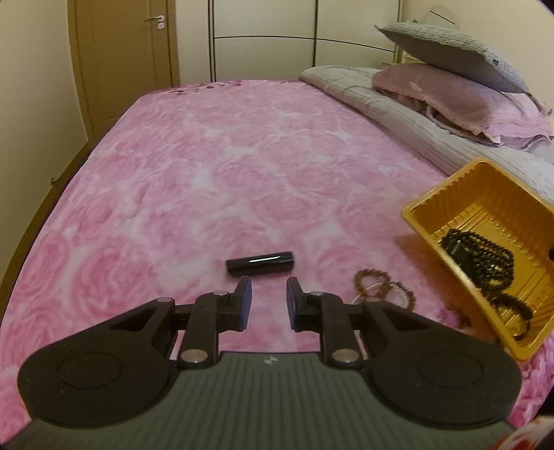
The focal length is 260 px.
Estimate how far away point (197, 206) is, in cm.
37.7
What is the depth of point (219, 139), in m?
0.576
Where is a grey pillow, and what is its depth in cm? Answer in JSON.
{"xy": [450, 52], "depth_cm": 42.7}
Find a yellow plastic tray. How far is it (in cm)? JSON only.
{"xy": [450, 194], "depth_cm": 32.3}
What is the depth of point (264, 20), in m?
1.621
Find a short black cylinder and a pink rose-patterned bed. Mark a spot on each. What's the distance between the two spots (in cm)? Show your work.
Short black cylinder: pixel (260, 263), depth ≈ 27.3 cm
Pink rose-patterned bed: pixel (225, 166), depth ≈ 47.7 cm
Gap in the image plane ≈ 16.4 cm
Depth gap = 47.7 − 27.3 = 20.4 cm
Total distance = √(gap in the image plane² + depth gap²) = √(16.4² + 20.4²) = 26.2 cm
